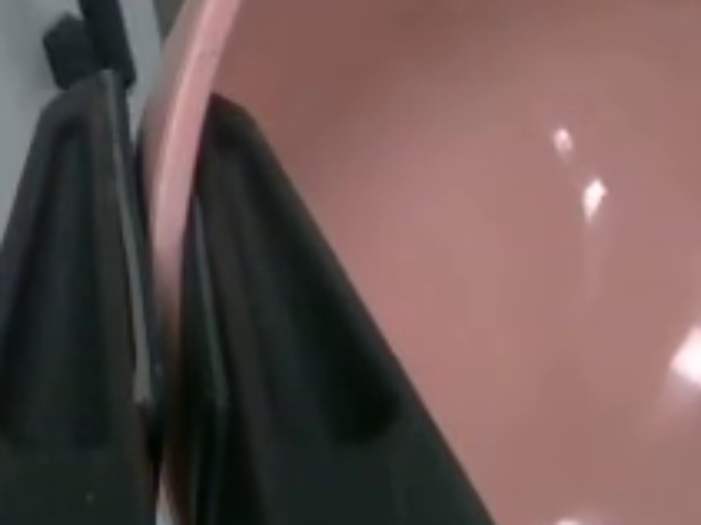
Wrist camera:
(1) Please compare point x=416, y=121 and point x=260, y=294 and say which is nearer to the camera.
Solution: Point x=260, y=294
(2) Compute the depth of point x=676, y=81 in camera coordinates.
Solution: Approx. 16.4 centimetres
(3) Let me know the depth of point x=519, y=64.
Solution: Approx. 15.8 centimetres
